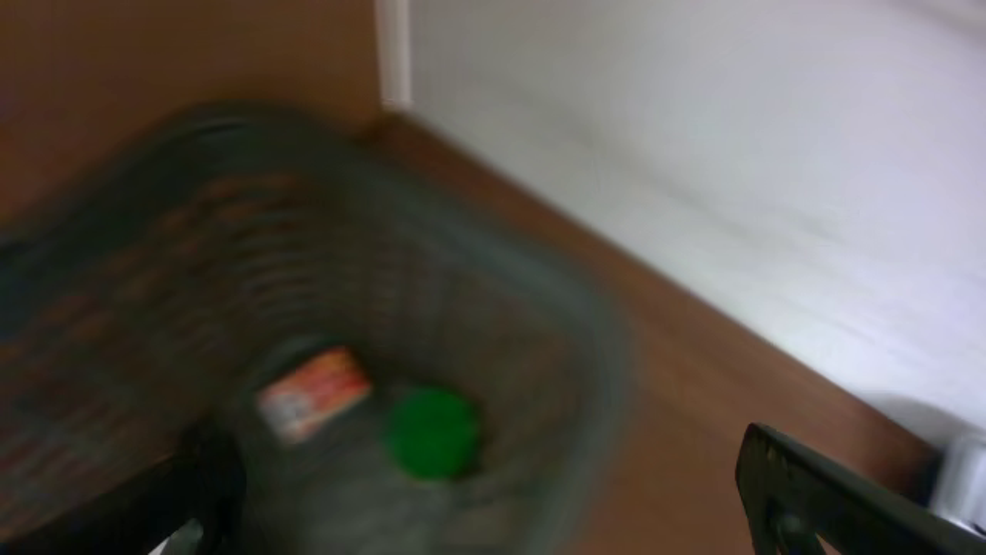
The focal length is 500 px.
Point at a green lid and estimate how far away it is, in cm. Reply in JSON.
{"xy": [433, 426], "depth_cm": 39.0}
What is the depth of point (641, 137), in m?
0.542
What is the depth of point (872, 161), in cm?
42.6
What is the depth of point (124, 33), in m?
0.373
